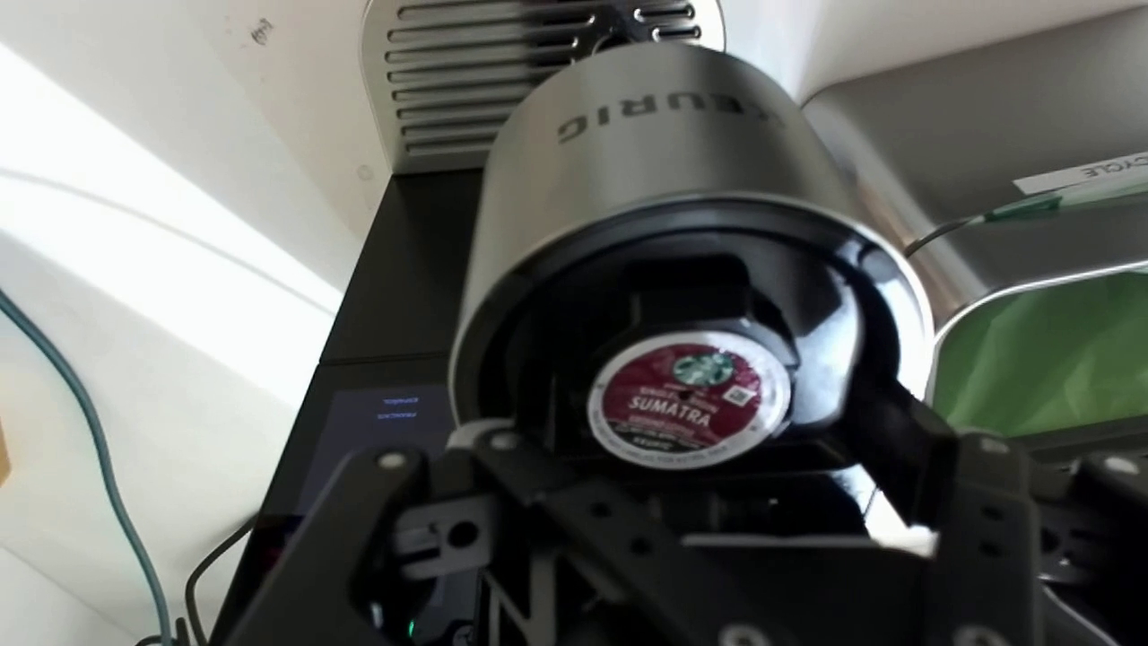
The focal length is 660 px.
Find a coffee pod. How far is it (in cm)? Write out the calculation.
Pixel: (688, 398)
Opposite edges: (587, 407), (789, 391)
Span in the image = √((789 - 587)² + (407 - 391)²) = 203 px
Real span ≈ 5.0 cm
Depth = focal length · real span / span in the image = 660 · 5.0 / 203 = 16.3 cm
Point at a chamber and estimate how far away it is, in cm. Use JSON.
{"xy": [690, 305], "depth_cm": 14.8}
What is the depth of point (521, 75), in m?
0.364
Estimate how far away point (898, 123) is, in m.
0.361
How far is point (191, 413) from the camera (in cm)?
59.6
